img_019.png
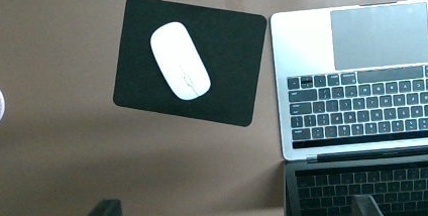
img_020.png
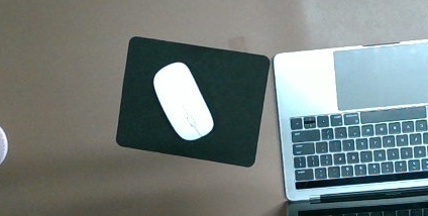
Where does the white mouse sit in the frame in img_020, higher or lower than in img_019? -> lower
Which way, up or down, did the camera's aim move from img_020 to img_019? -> down
